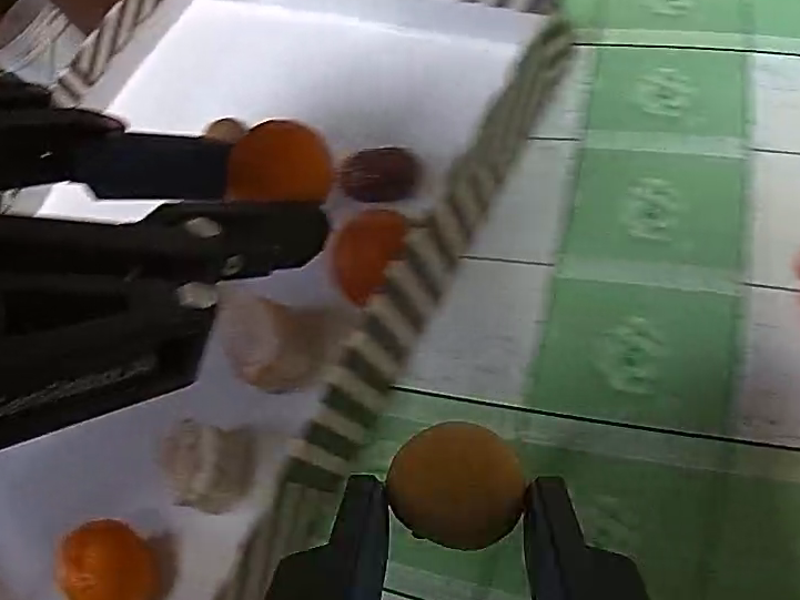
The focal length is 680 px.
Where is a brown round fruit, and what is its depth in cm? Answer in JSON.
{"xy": [454, 486], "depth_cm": 11.7}
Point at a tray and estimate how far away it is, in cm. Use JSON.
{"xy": [442, 60], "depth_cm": 25.7}
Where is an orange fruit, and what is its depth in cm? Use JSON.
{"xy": [109, 571], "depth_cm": 18.6}
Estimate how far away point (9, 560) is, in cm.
22.9
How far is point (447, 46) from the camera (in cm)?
25.9
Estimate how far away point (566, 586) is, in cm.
8.6
